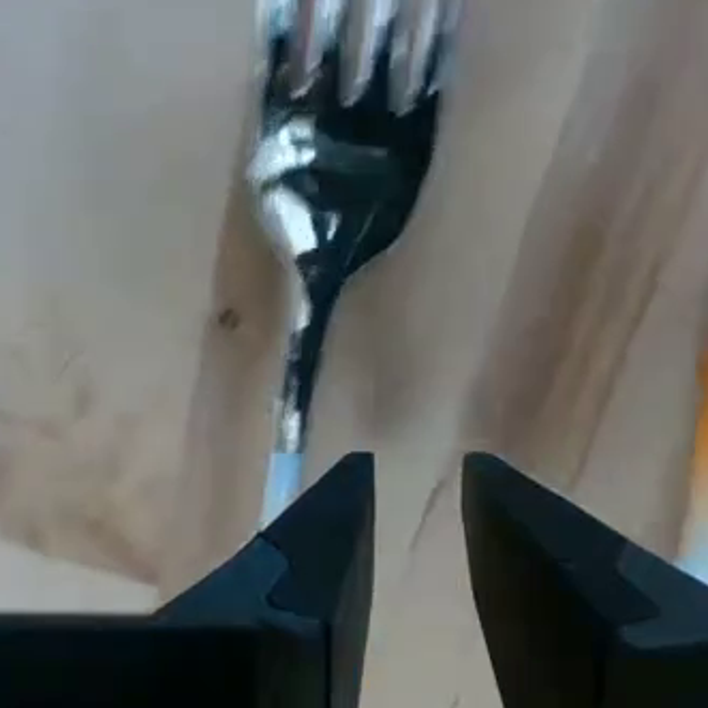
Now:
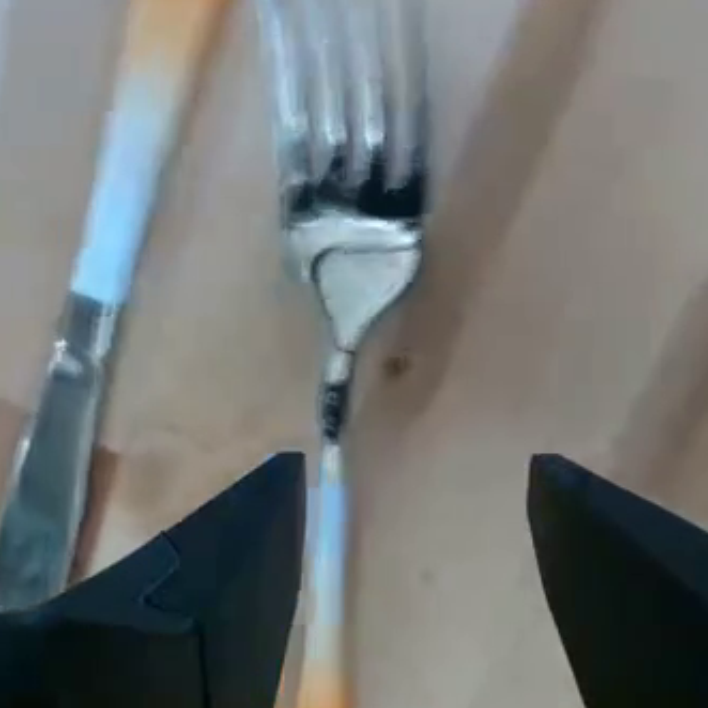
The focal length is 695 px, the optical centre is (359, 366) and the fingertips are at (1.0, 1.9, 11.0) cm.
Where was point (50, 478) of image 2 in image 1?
out of view
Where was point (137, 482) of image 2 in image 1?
out of view
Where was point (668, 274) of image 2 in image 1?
[506, 179]
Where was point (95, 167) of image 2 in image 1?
out of view
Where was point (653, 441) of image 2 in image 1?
[518, 368]
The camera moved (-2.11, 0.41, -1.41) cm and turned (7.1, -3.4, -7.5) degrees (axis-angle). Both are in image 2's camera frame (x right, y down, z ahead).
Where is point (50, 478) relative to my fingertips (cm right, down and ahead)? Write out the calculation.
Same point in image 1: out of view, so can't triangulate
Depth ≈ 14.4 cm
Right of the camera = (x - centre x) · depth / focal length = (50 - 359) · 14.4 / 695 = -6.4 cm
Down from the camera = (y - centre y) · depth / focal length = (478 - 366) · 14.4 / 695 = 2.3 cm
From the fingertips = (right, down, depth) - fingertips = (-6.4, 2.3, 14.4) - (1.0, 1.9, 11.0) = (-7.4, 0.4, 3.4) cm
Is that point where the fingertips would close? no
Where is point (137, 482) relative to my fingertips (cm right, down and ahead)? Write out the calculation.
Same point in image 1: out of view, so can't triangulate
Depth ≈ 14.1 cm
Right of the camera = (x - centre x) · depth / focal length = (137 - 359) · 14.1 / 695 = -4.5 cm
Down from the camera = (y - centre y) · depth / focal length = (482 - 366) · 14.1 / 695 = 2.4 cm
From the fingertips = (right, down, depth) - fingertips = (-4.5, 2.4, 14.1) - (1.0, 1.9, 11.0) = (-5.5, 0.5, 3.1) cm
Is that point where the fingertips would close? no
